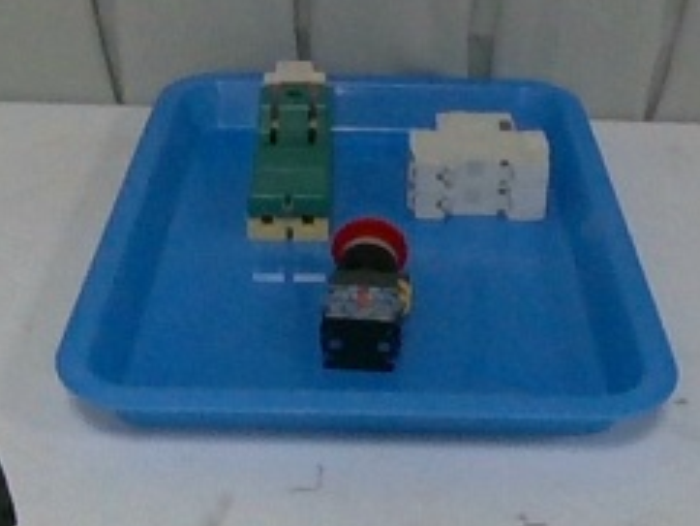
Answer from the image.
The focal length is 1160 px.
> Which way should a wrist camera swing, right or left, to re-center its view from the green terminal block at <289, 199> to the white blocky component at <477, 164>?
right
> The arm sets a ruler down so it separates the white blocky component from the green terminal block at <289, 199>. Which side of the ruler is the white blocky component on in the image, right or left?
right
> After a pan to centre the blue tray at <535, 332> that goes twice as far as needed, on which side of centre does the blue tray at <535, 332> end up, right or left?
left
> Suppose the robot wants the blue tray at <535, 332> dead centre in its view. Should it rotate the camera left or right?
right
